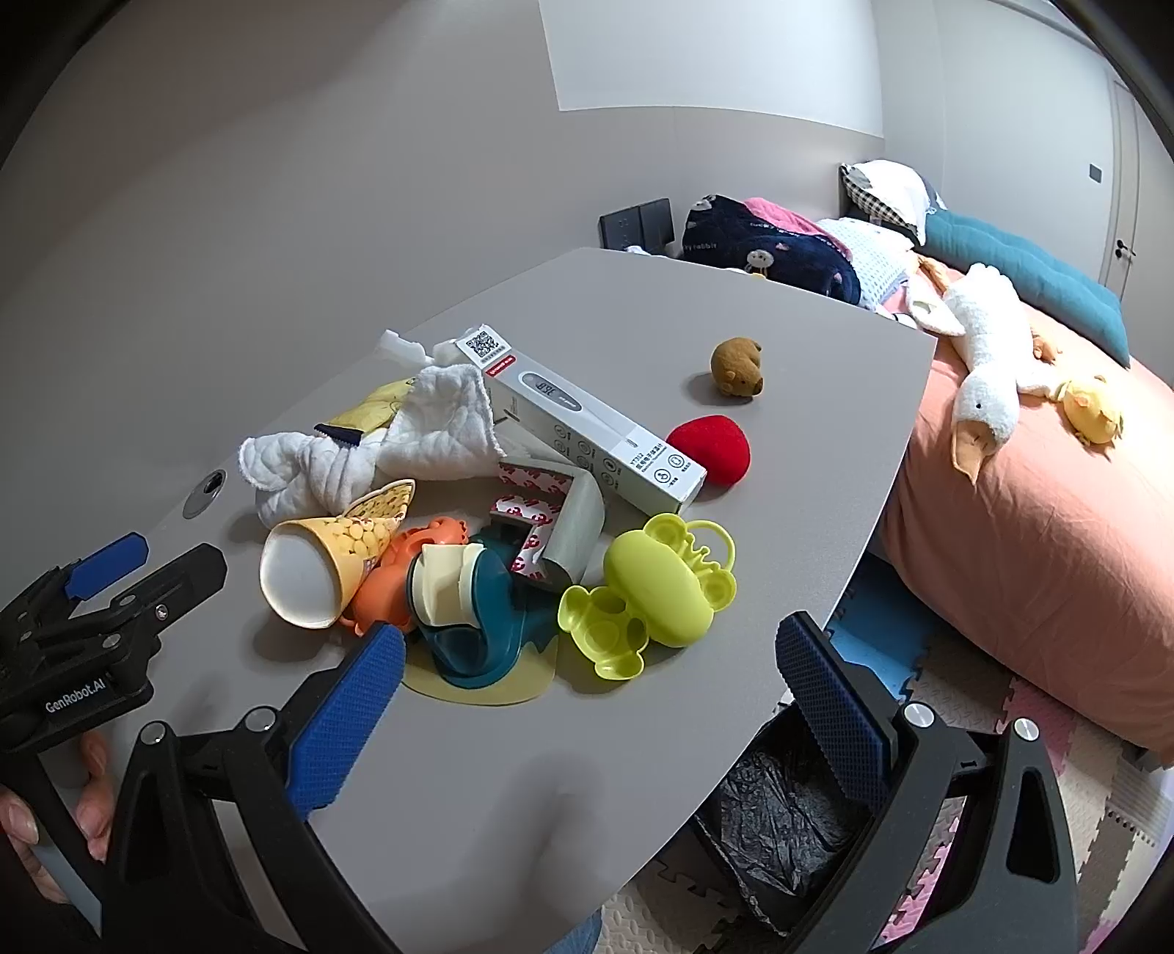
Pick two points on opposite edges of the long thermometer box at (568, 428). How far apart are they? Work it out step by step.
True span ≈ 3.7 cm
Edge pixels: (554, 450), (591, 394)
Span in the image = √((591 - 554)² + (450 - 394)²) = 67 px
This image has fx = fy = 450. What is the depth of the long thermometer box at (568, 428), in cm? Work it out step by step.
Depth = focal length × true span / span in the image = 450 × 3.7 / 67 = 24.9 cm
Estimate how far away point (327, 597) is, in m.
0.178
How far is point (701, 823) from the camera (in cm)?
51.1
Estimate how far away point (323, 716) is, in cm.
6.7
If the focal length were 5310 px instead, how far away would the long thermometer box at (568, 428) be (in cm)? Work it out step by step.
Depth = focal length × true span / span in the image = 5310 × 3.7 / 67 = 293.2 cm
